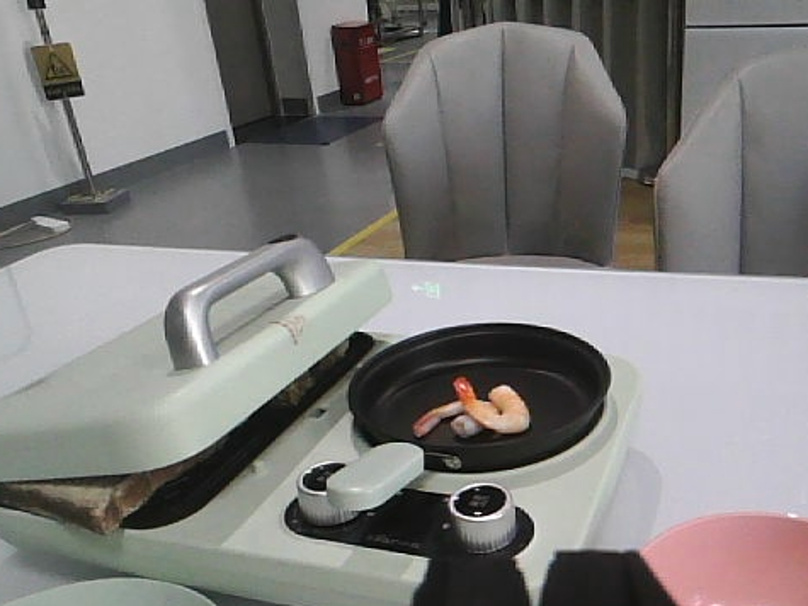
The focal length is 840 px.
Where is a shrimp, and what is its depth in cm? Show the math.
Position in the image: (504, 412)
Edges: (460, 400), (528, 414)
Apparent span = sqrt((528 - 460)^2 + (414 - 400)^2) = 69 px
True span: about 4.2 cm
Depth = focal length * true span / apparent span = 840 * 4.2 / 69 = 51.1 cm
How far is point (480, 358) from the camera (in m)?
0.59
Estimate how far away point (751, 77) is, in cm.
123.1
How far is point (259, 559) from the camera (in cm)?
41.4
